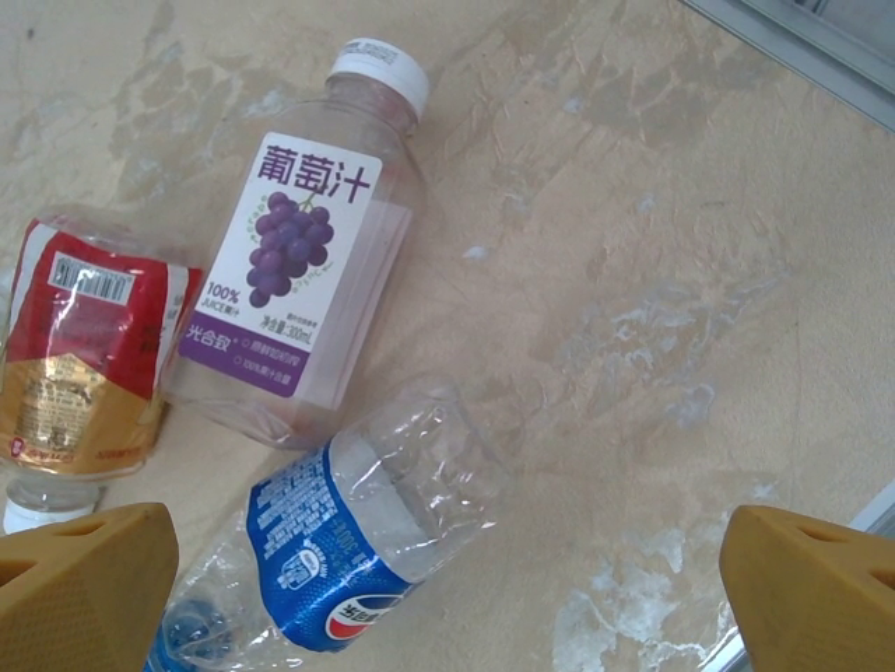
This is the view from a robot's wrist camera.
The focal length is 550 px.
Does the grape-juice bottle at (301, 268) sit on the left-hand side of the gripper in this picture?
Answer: Yes
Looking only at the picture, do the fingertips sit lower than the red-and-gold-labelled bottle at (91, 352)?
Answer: Yes.
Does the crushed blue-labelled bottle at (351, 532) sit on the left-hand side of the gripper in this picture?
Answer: Yes
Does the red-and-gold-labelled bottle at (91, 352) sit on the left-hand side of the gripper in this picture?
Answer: Yes
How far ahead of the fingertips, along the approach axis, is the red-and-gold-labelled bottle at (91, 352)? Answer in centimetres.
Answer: Approx. 10.1cm.
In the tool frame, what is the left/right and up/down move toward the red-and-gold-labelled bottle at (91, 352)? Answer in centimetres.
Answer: The gripper should go 12.8cm left and 2.2cm down.
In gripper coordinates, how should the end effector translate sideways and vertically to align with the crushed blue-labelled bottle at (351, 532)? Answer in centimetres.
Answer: Go 3.0cm left and 5.9cm down.
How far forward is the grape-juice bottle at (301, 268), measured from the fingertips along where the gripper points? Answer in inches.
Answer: About 4.8in along the axis.
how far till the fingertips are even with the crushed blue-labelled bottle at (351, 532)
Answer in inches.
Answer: Close to 2.2in.
